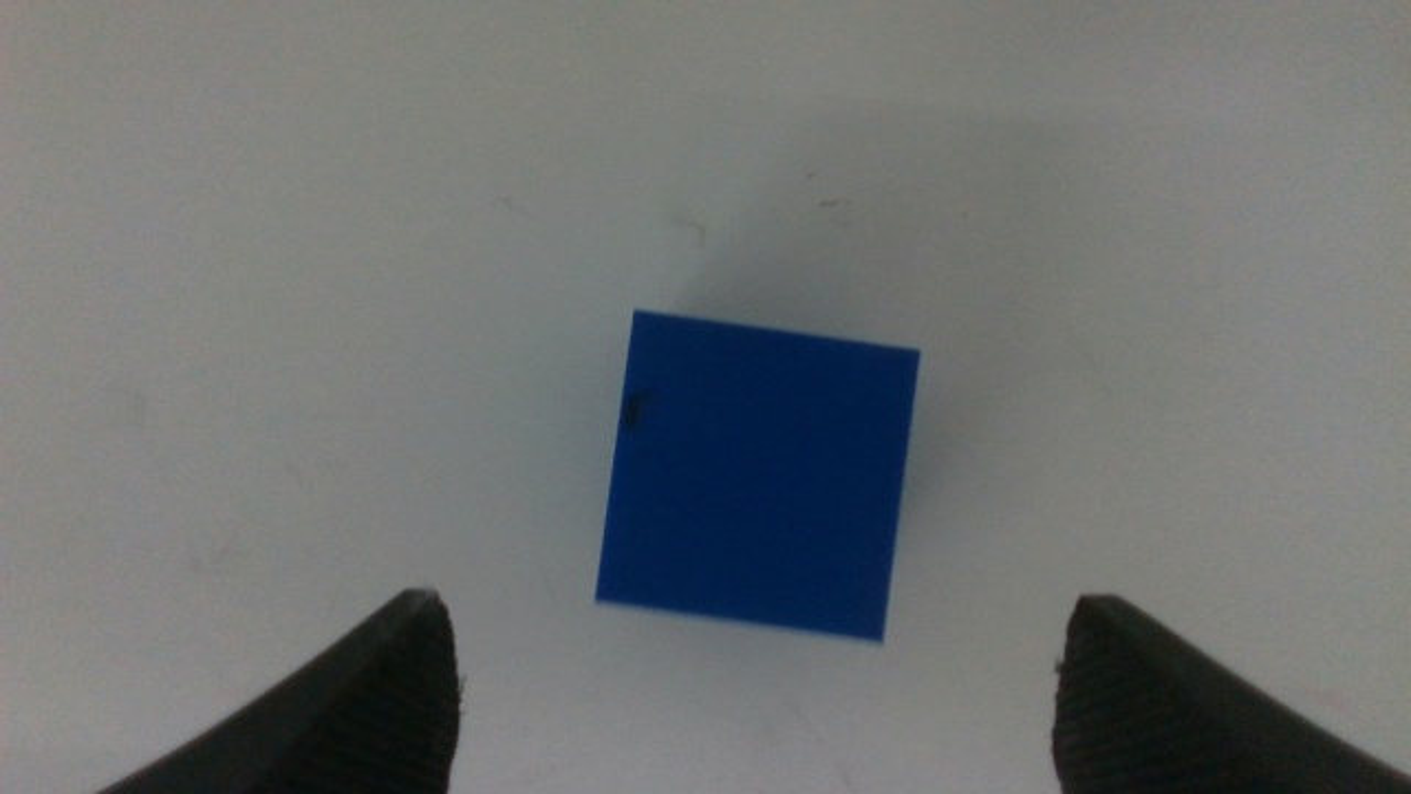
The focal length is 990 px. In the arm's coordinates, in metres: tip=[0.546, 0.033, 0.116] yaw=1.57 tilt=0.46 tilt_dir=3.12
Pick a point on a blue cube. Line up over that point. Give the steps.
Blue cube: pixel (766, 411)
Going straight down, the gripper lands at: (736, 622)
Error right in the image ≈ 0.005 m
Error up in the image ≈ 0.036 m
Image right, in the arm's axes = (cos(yaw), sin(yaw)) = (cos(1.57), sin(1.57)) = (0.001, 1.000)
Image up, in the arm's axes = (-sin(yaw), cos(yaw)) = (-1.000, 0.001)
Move = error right × image right + error up × image up = 0.005 × (0.001, 1.000) + 0.036 × (-1.000, 0.001) = (-0.036, 0.005) m
New position = tip + move = (0.546, 0.033) + (-0.036, 0.005) = (0.510, 0.038) m
Length of the move = √((-0.036)² + 0.005²) = 0.036 m
Lined up before moving (within 0.02 m)? 0.036 ≥ 0.02, so no
